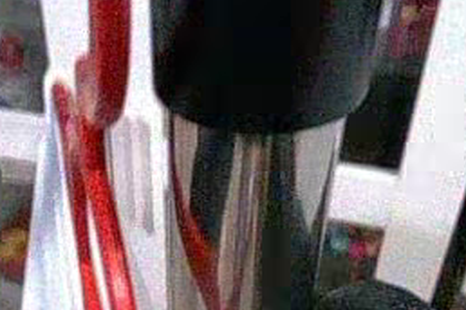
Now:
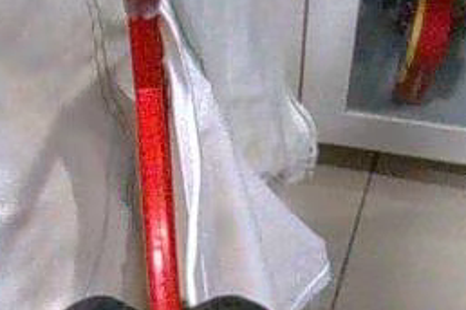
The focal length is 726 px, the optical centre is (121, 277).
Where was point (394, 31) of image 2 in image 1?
hidden
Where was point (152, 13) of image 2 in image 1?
moved
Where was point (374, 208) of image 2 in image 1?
out of view
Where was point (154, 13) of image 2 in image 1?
moved
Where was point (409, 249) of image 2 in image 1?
out of view
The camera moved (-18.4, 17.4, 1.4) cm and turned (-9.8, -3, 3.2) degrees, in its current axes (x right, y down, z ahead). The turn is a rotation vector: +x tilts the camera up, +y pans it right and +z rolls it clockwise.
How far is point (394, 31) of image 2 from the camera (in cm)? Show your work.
In image 1: hidden, so can't triangulate
Estimated depth ~ 93.4 cm
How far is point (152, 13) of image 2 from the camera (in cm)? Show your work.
In image 1: it moved, so can't triangulate
Estimated depth ~ 8.1 cm
